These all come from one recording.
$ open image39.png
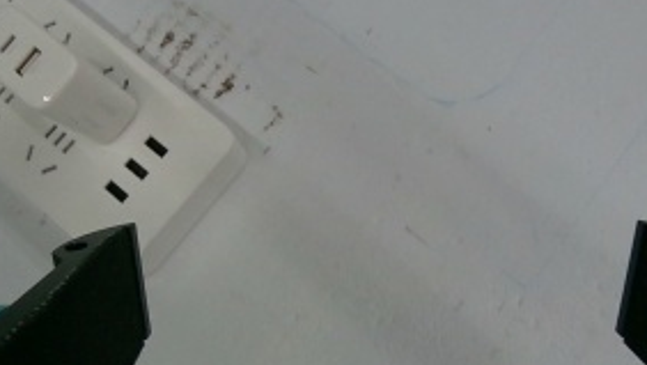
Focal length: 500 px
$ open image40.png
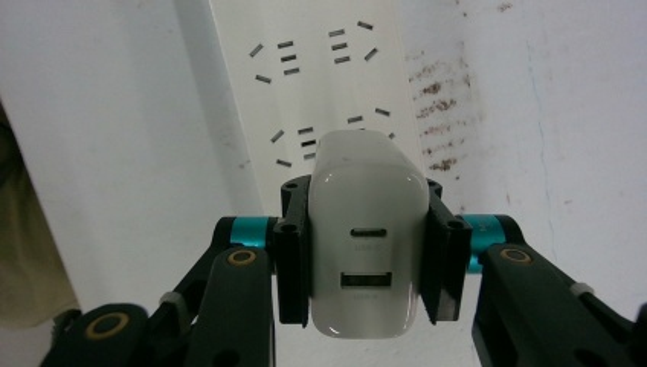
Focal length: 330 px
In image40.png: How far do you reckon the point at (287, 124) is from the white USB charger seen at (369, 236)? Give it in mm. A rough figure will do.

Approximately 96 millimeters

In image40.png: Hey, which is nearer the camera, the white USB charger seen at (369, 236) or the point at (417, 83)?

The white USB charger seen at (369, 236)

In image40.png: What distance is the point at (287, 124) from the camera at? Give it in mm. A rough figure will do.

Approximately 165 millimeters

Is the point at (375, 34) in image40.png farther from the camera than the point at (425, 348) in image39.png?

No

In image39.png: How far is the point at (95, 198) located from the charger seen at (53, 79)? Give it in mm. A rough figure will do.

Approximately 60 millimeters

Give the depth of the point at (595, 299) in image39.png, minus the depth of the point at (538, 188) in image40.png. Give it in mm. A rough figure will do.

31 millimeters

